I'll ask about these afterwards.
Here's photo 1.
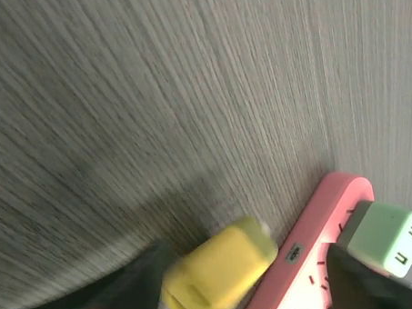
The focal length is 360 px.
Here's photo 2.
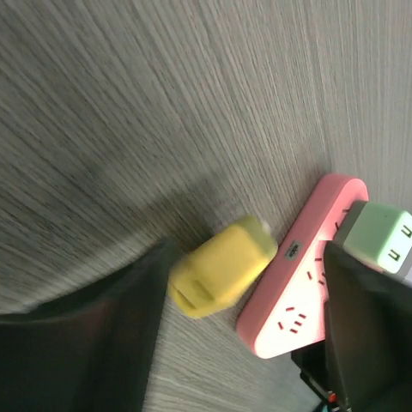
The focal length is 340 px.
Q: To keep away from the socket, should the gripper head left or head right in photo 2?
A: left
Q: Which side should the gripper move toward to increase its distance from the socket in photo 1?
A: left
